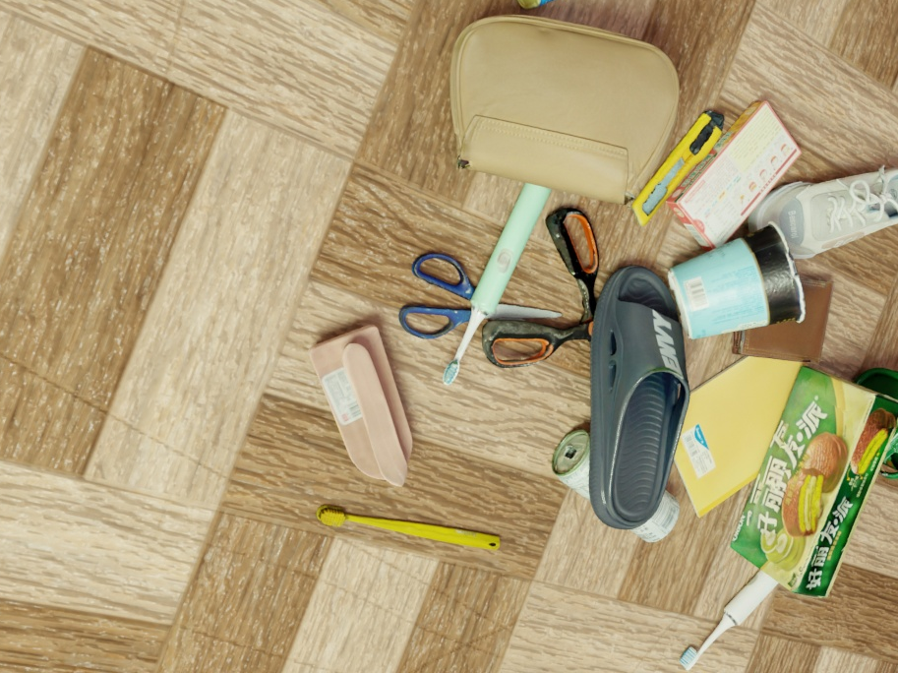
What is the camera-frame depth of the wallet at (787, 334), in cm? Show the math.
Edge pixels: (733, 334), (825, 334)
True size parallel to the image plane: about 10.5 cm
Apparent size = 825 - 733 = 92 px
Focal length: about 900 px
Distance = focal length * true size / apparent size = 900 * 10.5 / 92 = 102.7 cm
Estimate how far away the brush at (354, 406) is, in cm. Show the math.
Edge pixels: (346, 332), (397, 486)
True size parallel to the image plane: about 14.6 cm
Apparent size = sqrt((397 - 346)^2 + (486 - 332)^2) = 162 px
Distance = focal length * true size / apparent size = 900 * 14.6 / 162 = 81.1 cm
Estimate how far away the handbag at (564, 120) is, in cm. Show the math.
Edge pixels: (450, 109), (677, 109)
True size parallel to the image plane: about 20.5 cm
Apparent size = 677 - 450 = 227 px
Distance = focal length * true size / apparent size = 900 * 20.5 / 227 = 81.3 cm
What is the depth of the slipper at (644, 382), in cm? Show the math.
Edge pixels: (639, 265), (634, 529)
True size parallel to the image plane: about 26.4 cm
Apparent size = sqrt((639 - 634)^2 + (529 - 265)^2) = 264 px
Distance = focal length * true size / apparent size = 900 * 26.4 / 264 = 90.0 cm
